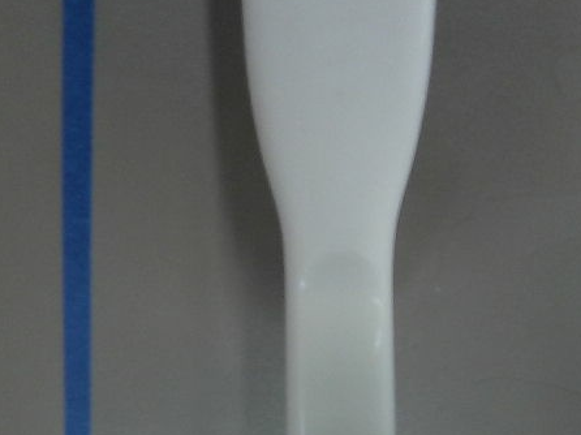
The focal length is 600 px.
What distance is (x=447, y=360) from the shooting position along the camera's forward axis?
0.731ft

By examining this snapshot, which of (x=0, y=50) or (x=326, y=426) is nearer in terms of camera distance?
(x=326, y=426)

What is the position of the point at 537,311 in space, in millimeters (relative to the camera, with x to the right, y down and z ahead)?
(89, 34, 218)

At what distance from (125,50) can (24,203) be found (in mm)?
64

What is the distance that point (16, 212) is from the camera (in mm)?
208

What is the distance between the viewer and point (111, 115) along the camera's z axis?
7.86 inches

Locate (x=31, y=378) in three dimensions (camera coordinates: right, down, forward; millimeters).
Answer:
(-97, 60, 223)

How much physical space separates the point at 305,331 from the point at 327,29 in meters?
0.069

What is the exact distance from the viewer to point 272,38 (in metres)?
0.138

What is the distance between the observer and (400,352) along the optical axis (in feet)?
0.727

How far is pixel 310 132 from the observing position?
0.451 feet

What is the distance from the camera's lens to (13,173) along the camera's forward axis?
0.204m

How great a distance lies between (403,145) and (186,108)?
0.086m

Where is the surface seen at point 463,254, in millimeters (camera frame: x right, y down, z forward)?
(61, 13, 213)

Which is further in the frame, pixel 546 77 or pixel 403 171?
pixel 546 77

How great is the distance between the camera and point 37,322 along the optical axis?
21.8 cm

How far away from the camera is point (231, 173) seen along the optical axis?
20.5 cm

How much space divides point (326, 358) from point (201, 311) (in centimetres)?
8.9

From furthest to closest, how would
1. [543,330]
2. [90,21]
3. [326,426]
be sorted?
[543,330] → [90,21] → [326,426]

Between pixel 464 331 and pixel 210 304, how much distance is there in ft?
0.306

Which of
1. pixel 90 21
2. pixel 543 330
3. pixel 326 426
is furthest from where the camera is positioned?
pixel 543 330

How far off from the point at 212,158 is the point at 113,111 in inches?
1.41

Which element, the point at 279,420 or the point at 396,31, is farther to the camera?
the point at 279,420
